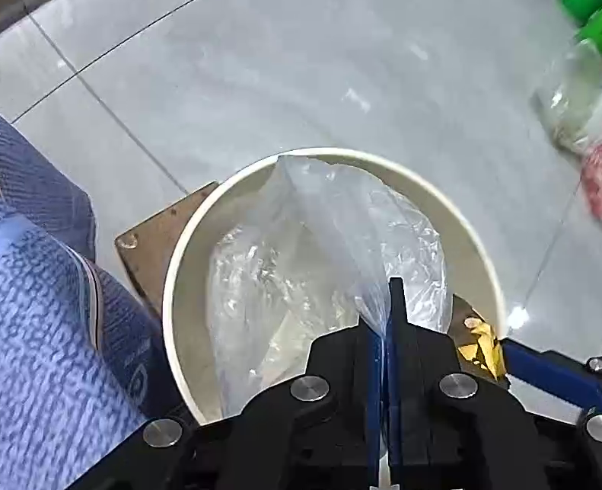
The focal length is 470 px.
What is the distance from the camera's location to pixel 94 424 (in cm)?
11.4

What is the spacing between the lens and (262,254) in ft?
0.54

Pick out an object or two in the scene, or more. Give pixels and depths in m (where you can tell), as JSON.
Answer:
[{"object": "clear plastic bag", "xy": [316, 253]}, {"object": "white bin", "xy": [473, 245], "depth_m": 0.275}]

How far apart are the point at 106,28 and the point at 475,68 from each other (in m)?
0.83

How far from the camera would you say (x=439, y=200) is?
0.28 metres

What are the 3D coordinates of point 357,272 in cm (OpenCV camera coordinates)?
(1.6, 0.8, 13.2)

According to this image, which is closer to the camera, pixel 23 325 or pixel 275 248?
pixel 23 325

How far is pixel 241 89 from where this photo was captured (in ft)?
2.70

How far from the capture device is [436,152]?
896mm

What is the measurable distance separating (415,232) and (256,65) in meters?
0.78

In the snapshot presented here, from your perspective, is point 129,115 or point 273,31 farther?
point 273,31

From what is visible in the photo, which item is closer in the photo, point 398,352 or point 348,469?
point 348,469

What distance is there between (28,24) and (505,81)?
1100 millimetres

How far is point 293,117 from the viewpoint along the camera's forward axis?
0.83 meters

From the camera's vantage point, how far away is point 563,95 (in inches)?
38.69

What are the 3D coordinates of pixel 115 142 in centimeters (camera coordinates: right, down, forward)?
(-31.8, -16.1, 73.3)

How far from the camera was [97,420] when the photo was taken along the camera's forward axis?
0.376 ft

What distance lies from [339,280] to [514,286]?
2.690 feet
